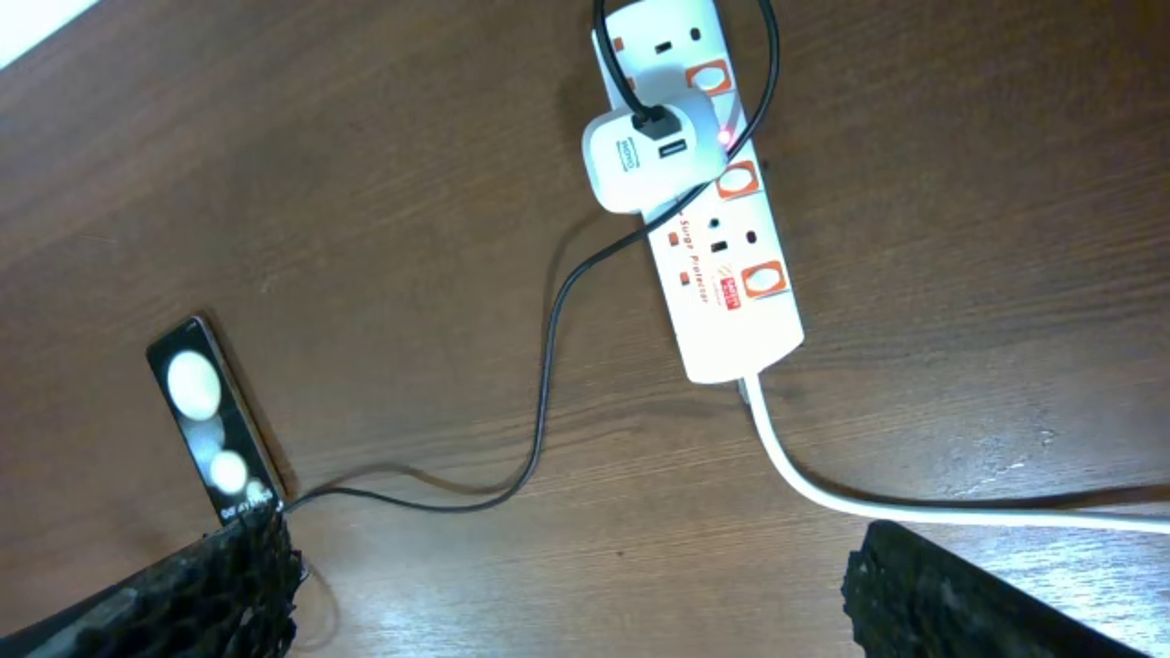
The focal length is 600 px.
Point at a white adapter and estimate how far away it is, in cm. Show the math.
Pixel: (648, 165)
Edges: (589, 172), (716, 132)
Span in the image = √((716 - 589)² + (172 - 132)²) = 133 px
Physical span ≈ 6.5 cm
Depth = focal length · physical span / span in the image = 600 · 6.5 / 133 = 29.3 cm
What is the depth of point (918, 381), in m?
0.318
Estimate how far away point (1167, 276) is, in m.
0.281
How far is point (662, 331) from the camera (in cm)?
35.8
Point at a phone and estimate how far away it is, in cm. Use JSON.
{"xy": [185, 355], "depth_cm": 46.6}
